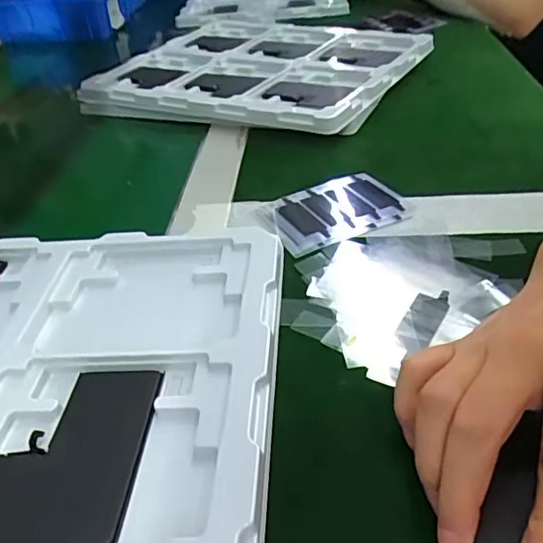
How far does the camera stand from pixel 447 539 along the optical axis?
0.195m

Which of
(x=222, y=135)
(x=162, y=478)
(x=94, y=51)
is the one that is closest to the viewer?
(x=162, y=478)

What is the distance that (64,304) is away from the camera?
32.0cm

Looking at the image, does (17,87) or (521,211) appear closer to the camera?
(521,211)

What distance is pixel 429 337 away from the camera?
28.7 centimetres

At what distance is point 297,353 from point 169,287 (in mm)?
93

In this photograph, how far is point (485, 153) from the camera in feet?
1.457

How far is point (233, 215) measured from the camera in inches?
15.69

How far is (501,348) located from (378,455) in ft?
0.245

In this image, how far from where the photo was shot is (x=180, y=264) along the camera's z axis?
346 mm

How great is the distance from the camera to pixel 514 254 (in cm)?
34.3

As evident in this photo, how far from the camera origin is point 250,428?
0.752 ft

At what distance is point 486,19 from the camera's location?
28.97 inches

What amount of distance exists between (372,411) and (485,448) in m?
0.074

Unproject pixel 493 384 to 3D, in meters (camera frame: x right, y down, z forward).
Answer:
(0.084, 0.043, 0.205)

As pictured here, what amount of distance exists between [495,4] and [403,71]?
266mm

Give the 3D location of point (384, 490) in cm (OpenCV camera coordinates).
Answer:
(4.8, 9.4, 23.3)

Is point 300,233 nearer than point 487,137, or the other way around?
point 300,233

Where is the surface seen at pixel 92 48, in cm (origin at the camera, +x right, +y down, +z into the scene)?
(-27.7, -34.5, 83.9)

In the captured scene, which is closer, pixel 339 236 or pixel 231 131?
pixel 339 236

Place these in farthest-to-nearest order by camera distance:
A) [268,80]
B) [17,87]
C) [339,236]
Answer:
[17,87]
[268,80]
[339,236]

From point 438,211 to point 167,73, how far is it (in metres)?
0.397

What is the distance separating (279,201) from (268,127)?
129mm
